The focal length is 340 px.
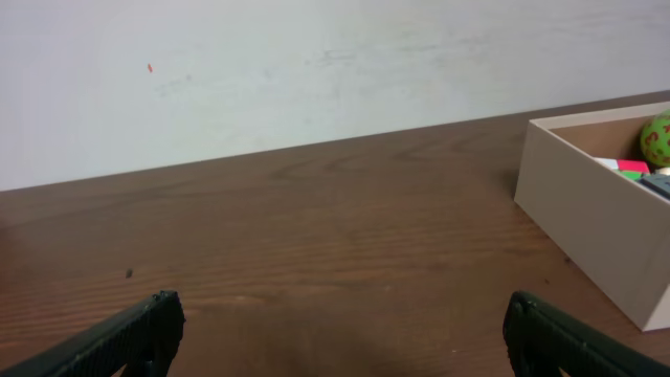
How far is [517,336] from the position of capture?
89mm

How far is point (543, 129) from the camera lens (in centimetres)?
33.0

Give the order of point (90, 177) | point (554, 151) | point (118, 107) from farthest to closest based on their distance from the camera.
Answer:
point (90, 177)
point (118, 107)
point (554, 151)

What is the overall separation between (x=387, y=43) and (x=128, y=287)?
1.618 feet

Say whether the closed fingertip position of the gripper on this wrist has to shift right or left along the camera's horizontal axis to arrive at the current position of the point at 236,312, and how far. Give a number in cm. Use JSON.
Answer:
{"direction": "left", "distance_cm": 9.3}

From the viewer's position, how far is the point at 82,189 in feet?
1.880

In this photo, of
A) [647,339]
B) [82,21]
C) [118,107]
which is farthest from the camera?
[118,107]

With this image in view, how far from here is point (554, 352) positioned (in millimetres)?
74

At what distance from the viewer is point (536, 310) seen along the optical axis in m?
0.081

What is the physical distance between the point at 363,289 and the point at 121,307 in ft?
0.790

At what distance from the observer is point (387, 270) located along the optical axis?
338mm

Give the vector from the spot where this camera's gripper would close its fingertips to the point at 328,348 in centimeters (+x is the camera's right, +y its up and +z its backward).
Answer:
(-0.7, -9.5, -17.8)

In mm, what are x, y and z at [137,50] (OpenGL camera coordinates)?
(-304, 210, -511)

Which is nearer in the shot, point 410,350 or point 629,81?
point 410,350

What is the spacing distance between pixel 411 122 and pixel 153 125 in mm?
449

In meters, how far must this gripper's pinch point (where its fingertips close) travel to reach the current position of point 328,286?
0.241

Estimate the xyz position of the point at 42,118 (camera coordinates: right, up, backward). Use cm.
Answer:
(-47.9, 11.4, -54.5)

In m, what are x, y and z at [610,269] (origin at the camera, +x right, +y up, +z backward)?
(0.222, -0.066, -0.274)

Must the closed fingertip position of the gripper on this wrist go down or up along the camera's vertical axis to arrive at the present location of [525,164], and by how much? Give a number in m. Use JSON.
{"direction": "up", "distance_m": 0.061}

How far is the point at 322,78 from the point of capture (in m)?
0.563

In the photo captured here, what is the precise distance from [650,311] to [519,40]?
1.566 feet

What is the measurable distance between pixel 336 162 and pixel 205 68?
25.5cm

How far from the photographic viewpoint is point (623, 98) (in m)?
0.642

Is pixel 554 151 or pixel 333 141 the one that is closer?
pixel 554 151

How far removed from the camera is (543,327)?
0.077 metres

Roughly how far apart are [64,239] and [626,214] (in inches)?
24.24

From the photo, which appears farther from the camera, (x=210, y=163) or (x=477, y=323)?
(x=210, y=163)
